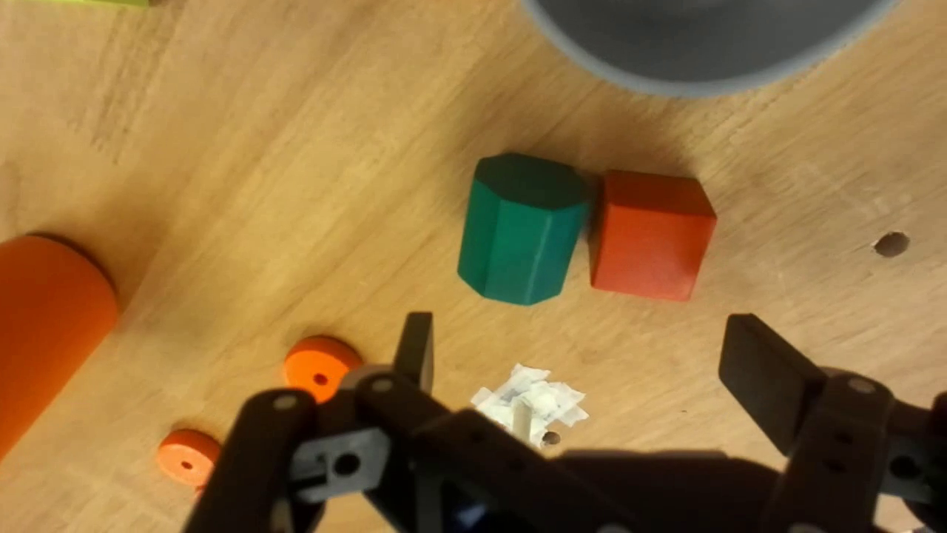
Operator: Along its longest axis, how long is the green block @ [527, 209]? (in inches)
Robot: I make the green block @ [527, 209] about 2.0in.
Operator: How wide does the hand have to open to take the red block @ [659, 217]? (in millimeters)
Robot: My estimate is 33mm.
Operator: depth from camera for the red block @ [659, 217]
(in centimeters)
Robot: Approximately 16.3cm.
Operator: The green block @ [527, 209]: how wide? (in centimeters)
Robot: About 3.6cm.
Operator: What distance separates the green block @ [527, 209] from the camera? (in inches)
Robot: Looks like 6.3in.
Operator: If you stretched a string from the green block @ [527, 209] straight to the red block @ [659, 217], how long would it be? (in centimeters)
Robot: 4.0cm or so.
